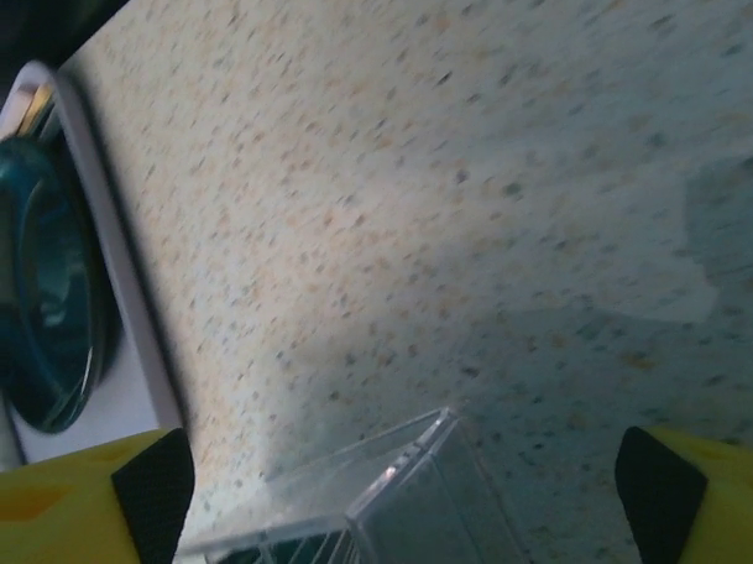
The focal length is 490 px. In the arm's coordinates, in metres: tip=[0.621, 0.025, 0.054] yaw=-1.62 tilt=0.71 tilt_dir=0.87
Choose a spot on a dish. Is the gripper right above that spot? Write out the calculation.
Dish: pixel (56, 294)
Where the gripper would land: (487, 400)
Gap right in the image ~ -0.229 m
Gap up in the image ~ 0.018 m
Image right, in the arm's axes = (cos(yaw), sin(yaw)) = (cos(-1.62), sin(-1.62)) = (-0.049, -0.999)
Image up, in the arm's axes = (-sin(yaw), cos(yaw)) = (0.999, -0.049)
Move = gap right * image right + gap up * image up = -0.229 * (-0.049, -0.999) + 0.018 * (0.999, -0.049) = (0.029, 0.228) m
Target = tip + move = (0.621, 0.025) + (0.029, 0.228) = (0.650, 0.253) m
Length of the move = sqrt(0.029**2 + 0.228**2) = 0.230 m
Lined up (within 0.02 m)? 0.230 >= 0.02, so no
